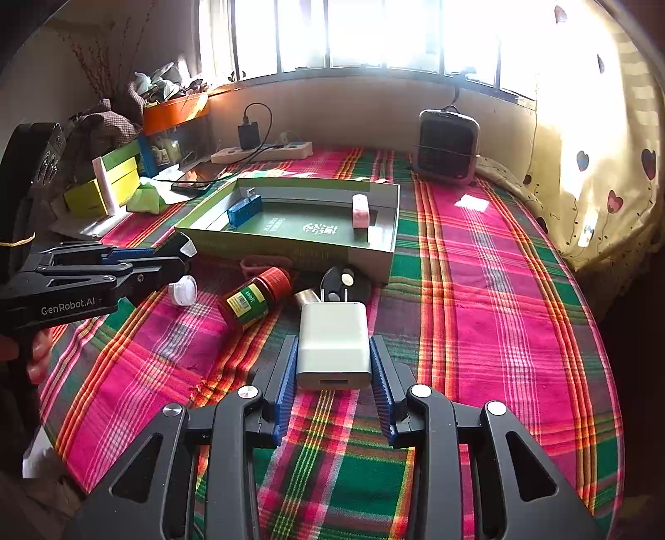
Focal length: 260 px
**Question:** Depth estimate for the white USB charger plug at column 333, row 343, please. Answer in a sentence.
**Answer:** In camera coordinates, the white USB charger plug at column 333, row 343 has a depth of 110 millimeters.

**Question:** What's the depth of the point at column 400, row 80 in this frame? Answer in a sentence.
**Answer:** The range from the camera to the point at column 400, row 80 is 451 millimeters.

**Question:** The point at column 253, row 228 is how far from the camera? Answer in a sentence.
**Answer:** As far as I can tell, the point at column 253, row 228 is 303 millimeters from the camera.

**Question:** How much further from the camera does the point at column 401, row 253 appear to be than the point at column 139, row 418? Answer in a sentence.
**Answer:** Behind the point at column 139, row 418, at a greater camera distance, sits the point at column 401, row 253, by 129 millimeters.

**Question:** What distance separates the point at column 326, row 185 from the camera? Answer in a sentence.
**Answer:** The z-distance from the camera to the point at column 326, row 185 is 329 millimeters.

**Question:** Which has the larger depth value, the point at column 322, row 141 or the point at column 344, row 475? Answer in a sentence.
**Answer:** Ranking the point at column 322, row 141 and the point at column 344, row 475 by depth, the farther comes out as the point at column 322, row 141.

